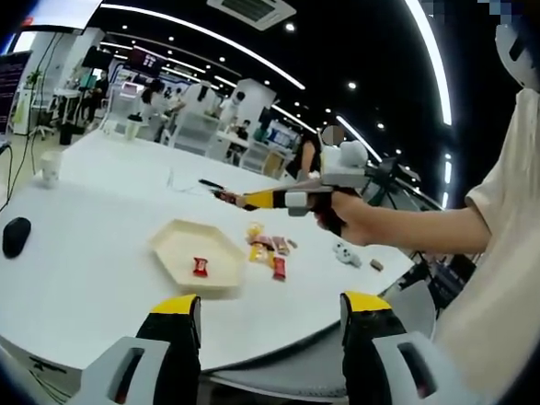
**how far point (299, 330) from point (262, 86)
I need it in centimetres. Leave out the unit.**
629.2

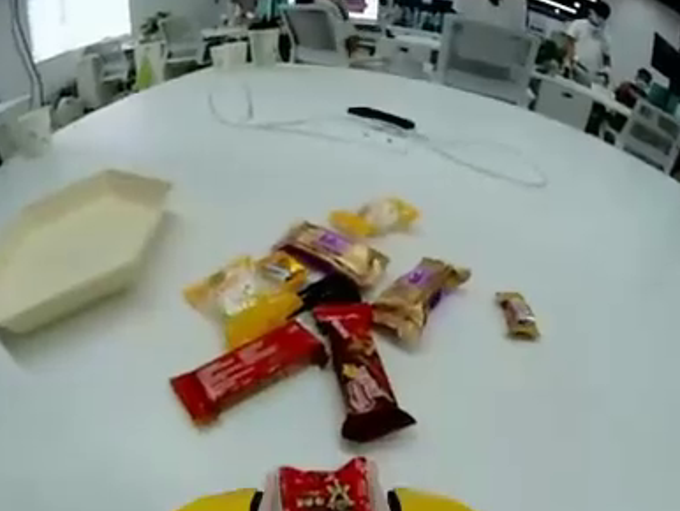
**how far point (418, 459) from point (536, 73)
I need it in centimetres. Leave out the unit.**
289.5

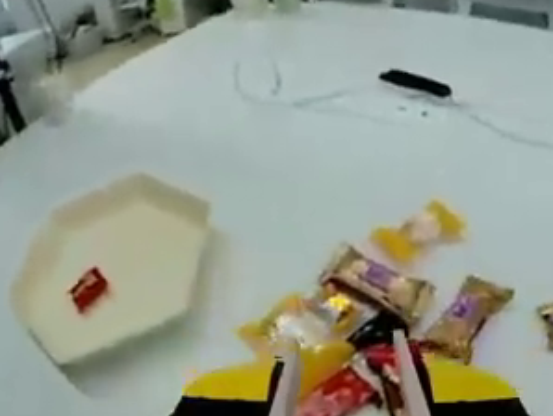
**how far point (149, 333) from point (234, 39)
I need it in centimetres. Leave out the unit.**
73.5

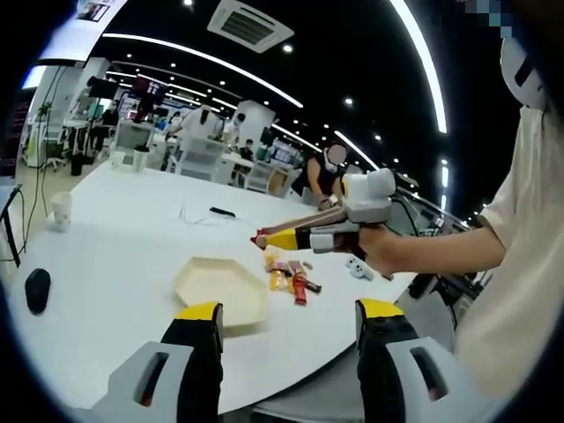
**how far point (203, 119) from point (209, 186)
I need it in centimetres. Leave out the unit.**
156.3

